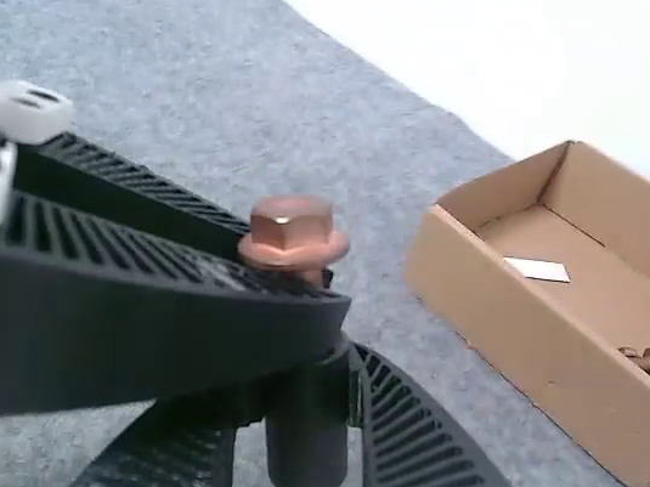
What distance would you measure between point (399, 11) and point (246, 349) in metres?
0.557

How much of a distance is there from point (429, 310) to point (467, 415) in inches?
3.05

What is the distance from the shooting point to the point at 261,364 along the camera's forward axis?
0.306ft

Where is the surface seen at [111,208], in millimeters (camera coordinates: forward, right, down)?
(108, -41, -7)

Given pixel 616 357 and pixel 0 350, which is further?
pixel 616 357

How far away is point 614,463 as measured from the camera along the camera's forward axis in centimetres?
29.5

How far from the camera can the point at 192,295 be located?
0.259 feet

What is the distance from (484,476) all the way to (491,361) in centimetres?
27.2

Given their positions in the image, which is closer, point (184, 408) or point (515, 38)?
point (184, 408)

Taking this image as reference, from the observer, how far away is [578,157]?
1.448ft

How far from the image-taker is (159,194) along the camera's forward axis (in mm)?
114

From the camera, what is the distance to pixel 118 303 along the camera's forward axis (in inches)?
2.81

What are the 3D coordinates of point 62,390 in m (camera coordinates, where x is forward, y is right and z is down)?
(0.068, -0.032, 0.018)

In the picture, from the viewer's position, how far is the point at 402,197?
451 millimetres

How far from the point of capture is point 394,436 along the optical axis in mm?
94

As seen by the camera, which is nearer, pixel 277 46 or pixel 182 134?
pixel 182 134

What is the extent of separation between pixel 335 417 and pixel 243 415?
0.022m
